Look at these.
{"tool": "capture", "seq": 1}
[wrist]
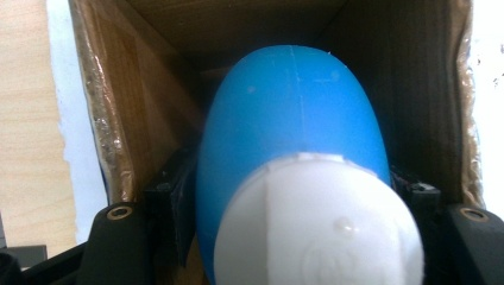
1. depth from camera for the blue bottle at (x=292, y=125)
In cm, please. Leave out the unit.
7.1
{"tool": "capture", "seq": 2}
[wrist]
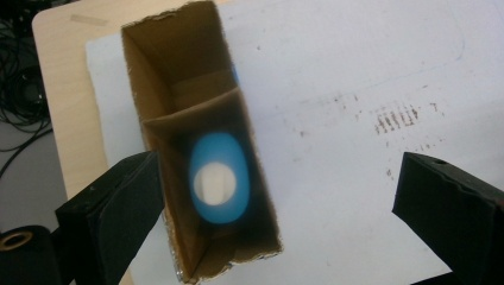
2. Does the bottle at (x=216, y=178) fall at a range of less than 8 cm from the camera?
No
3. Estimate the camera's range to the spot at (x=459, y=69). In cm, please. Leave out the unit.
40.8
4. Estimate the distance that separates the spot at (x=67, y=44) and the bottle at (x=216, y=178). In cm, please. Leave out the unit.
41.4
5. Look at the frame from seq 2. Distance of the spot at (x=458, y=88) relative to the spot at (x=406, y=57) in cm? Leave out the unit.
9.4
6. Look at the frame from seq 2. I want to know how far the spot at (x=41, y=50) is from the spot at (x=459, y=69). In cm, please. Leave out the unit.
68.9
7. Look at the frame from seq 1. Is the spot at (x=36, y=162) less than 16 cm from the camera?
No
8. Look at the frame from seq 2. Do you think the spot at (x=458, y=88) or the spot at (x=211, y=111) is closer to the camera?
spot at (x=211, y=111)
